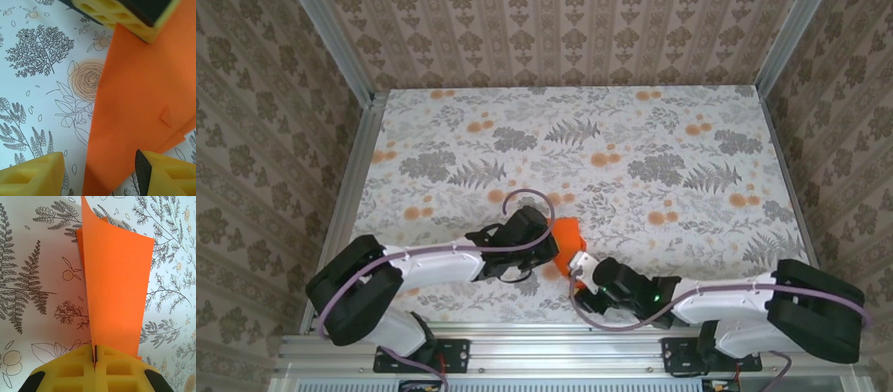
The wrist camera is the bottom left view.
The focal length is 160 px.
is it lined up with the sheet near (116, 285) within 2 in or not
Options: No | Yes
Yes
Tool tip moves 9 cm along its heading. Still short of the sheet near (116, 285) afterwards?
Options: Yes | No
No
